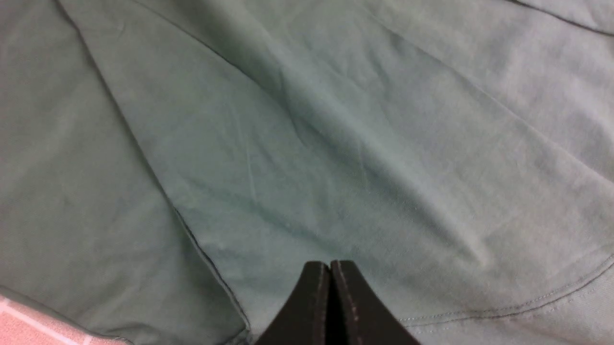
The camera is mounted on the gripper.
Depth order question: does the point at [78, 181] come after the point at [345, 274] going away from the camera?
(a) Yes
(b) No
(a)
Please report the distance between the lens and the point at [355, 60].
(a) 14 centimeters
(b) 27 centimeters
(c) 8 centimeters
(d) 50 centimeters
(b)
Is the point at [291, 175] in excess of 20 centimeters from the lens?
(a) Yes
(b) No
(a)
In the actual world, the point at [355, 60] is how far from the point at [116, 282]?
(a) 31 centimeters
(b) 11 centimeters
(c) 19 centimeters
(c)
